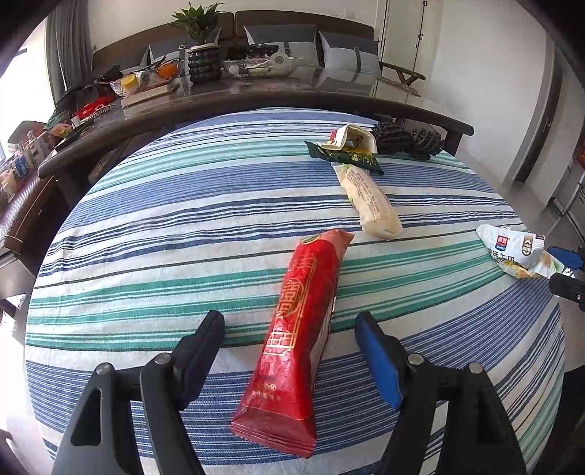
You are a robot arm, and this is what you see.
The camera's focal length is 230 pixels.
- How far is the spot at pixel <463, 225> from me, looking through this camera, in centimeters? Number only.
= 18.9
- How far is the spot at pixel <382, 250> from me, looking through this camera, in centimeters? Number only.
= 16.0
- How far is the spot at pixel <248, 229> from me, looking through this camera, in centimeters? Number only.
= 16.6
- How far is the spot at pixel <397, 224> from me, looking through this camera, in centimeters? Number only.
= 14.6
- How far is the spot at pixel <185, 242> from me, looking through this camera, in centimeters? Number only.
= 15.4
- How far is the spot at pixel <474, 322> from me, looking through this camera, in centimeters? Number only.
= 12.1
